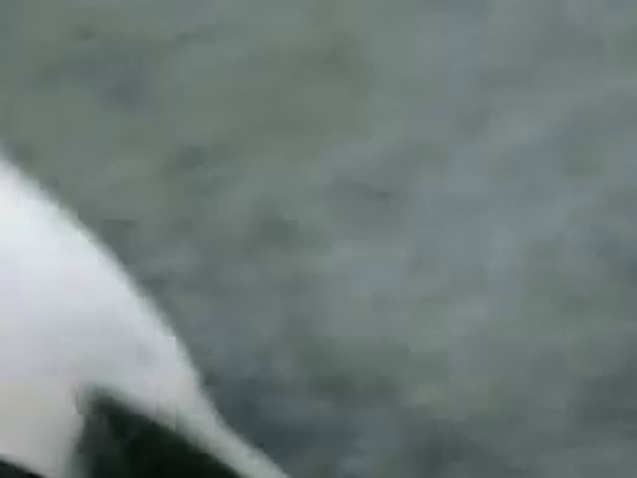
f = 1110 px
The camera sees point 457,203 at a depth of 11.4 centimetres.
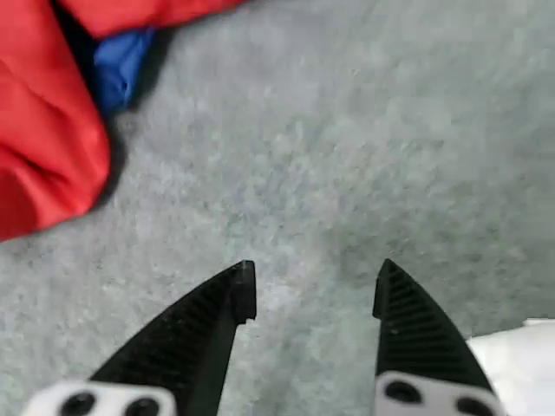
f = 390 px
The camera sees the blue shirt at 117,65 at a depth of 16.3 centimetres.
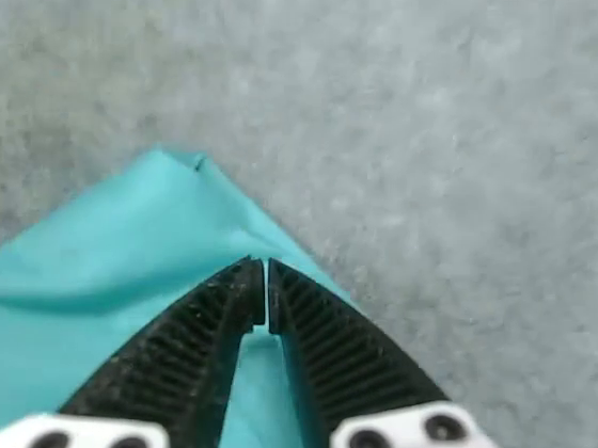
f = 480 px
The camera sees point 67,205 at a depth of 16.6 centimetres.
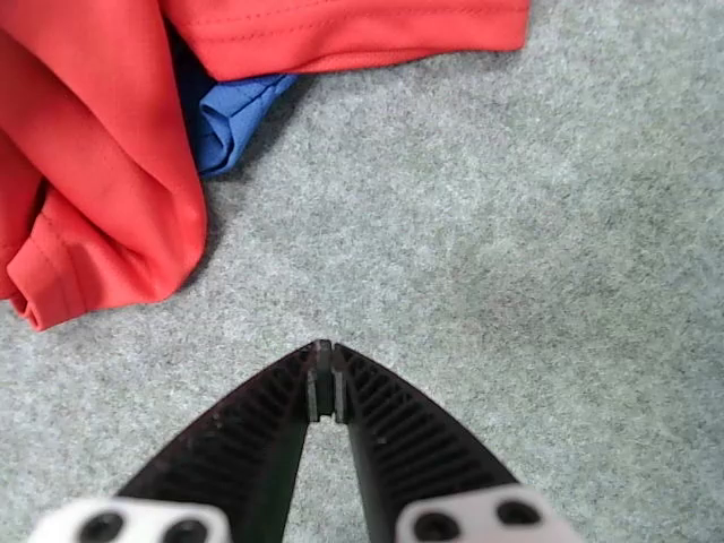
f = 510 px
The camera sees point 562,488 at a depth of 19.7 centimetres.
